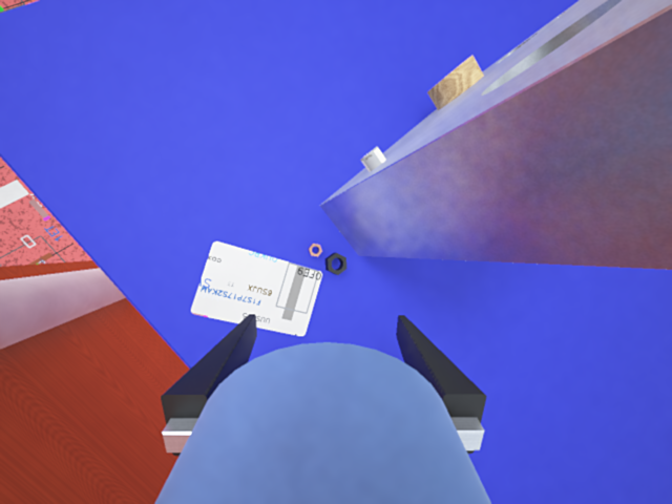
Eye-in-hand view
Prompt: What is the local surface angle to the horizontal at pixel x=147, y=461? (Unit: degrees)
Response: 90°

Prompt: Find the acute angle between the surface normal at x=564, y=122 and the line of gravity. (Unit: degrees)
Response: 90°

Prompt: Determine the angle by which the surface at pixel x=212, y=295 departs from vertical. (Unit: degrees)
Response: 90°

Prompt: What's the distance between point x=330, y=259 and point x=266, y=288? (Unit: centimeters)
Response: 5 cm

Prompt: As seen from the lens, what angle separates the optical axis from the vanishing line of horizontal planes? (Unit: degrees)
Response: 71°

